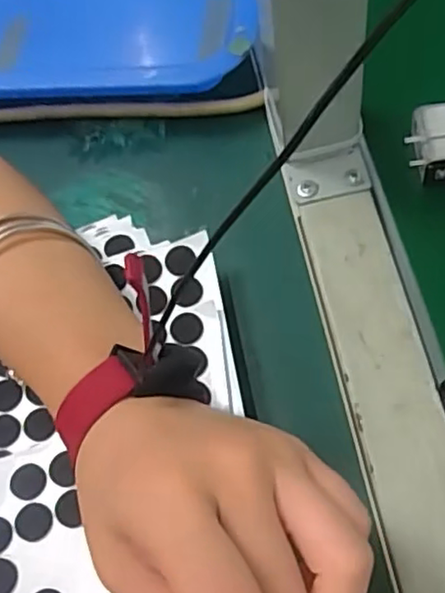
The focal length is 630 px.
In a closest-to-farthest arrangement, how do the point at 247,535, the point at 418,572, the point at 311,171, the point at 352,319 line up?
the point at 247,535 < the point at 418,572 < the point at 352,319 < the point at 311,171

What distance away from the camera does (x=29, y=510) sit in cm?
24.9

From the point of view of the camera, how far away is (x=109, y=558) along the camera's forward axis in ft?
0.605

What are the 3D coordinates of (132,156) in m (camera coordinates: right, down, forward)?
(-0.051, -0.079, 0.365)

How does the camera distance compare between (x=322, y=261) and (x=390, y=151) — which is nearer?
(x=322, y=261)

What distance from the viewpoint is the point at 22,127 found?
382 millimetres

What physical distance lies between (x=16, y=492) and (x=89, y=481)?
0.074 metres

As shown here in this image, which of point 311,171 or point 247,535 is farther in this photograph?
point 311,171

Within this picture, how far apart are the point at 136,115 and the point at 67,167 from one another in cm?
5.0

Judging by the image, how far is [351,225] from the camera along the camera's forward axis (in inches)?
12.43

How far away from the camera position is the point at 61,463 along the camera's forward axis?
259 millimetres

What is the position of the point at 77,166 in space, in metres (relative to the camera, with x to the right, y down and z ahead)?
(-0.082, -0.074, 0.368)

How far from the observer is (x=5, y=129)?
0.384 m

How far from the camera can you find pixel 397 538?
249 millimetres

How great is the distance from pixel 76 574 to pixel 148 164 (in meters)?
0.219

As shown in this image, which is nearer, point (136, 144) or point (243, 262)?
point (243, 262)

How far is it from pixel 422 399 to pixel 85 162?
22.7 centimetres

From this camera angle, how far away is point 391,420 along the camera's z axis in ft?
0.882

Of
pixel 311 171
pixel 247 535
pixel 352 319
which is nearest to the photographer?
pixel 247 535

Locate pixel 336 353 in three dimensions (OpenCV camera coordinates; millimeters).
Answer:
(53, 27, 290)

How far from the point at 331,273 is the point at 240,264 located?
4.6 cm

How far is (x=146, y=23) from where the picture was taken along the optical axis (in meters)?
0.461

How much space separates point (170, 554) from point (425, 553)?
5.46 inches
